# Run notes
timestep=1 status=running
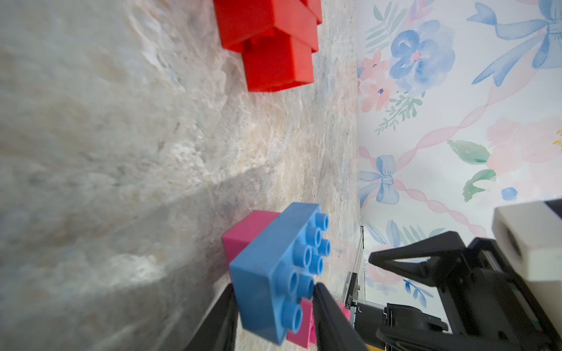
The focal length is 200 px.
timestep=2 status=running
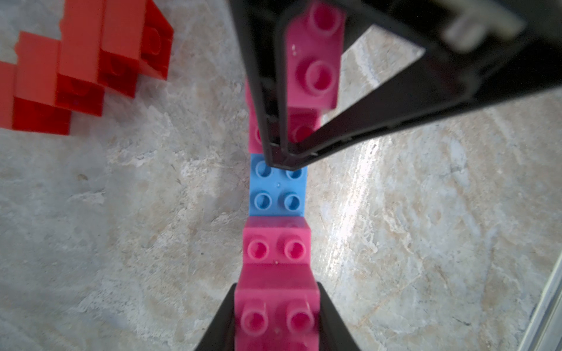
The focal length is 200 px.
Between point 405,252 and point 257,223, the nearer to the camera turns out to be point 257,223.
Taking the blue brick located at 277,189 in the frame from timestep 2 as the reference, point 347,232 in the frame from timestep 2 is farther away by 50 millimetres.
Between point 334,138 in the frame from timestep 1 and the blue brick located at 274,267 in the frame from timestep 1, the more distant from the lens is point 334,138 in the frame from timestep 1.
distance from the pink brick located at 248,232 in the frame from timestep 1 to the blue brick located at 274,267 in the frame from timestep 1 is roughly 29 millimetres
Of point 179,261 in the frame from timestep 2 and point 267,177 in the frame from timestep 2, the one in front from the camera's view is point 267,177 in the frame from timestep 2.
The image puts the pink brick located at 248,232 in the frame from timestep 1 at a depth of 97 millimetres.
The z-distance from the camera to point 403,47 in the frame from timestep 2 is 145 millimetres.
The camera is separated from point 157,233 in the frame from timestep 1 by 70 millimetres.
